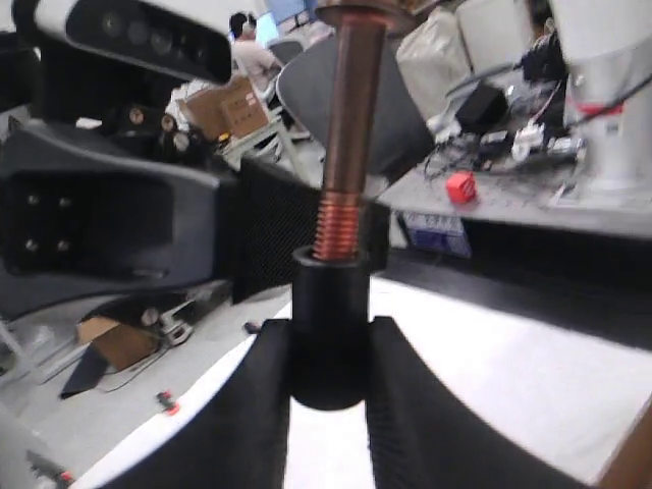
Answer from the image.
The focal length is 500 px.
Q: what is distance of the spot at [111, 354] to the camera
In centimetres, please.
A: 242.2 centimetres
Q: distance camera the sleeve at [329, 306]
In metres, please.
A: 0.105 metres
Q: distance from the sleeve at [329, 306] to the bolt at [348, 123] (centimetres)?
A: 3.8 centimetres
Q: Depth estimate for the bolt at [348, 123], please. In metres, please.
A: 0.099 metres
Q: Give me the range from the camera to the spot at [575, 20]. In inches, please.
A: 20.8 inches
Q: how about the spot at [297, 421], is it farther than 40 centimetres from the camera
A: yes
